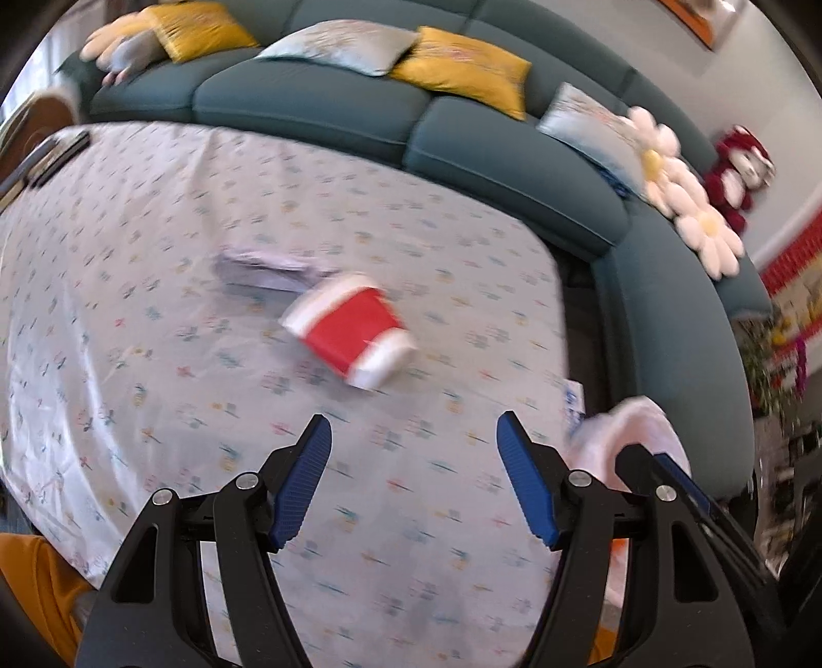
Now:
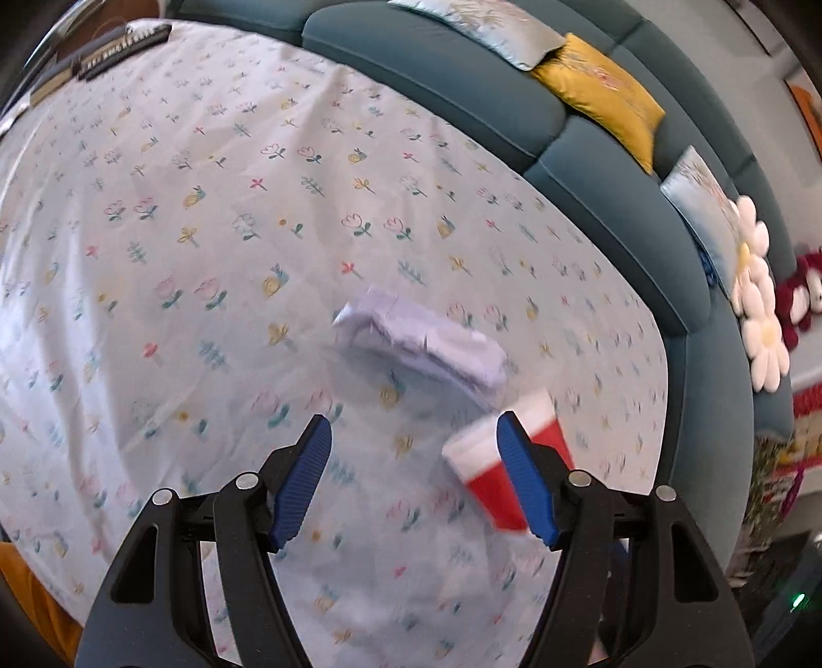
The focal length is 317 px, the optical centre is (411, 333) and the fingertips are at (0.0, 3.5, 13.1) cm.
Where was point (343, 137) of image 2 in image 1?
[219, 176]
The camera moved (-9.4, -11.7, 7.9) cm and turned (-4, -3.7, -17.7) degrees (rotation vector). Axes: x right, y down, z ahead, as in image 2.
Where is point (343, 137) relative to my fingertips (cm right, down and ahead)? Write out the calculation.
In image 1: (219, 176)
Lens distortion: too large to triangulate
Estimated depth: about 23.6 cm
Right of the camera: about -6.0 cm
Down from the camera: about -17.3 cm
From the fingertips = (right, down, depth) - fingertips = (-6.0, -17.3, 23.6) - (0.0, 3.5, 13.1) = (-6.0, -20.8, 10.5) cm
If I closed now, would that point be between the fingertips? no
